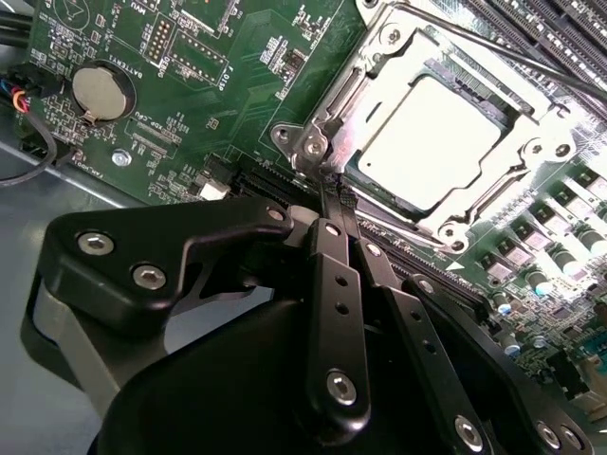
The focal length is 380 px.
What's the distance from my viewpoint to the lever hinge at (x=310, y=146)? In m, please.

0.145 m

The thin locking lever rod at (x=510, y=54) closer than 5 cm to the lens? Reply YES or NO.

NO

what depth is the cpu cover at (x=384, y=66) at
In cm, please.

12.7 cm

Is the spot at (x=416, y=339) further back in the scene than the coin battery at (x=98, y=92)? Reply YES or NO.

NO

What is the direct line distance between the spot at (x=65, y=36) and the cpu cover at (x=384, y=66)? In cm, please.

11.5 cm

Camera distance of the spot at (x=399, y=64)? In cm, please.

12.6 cm

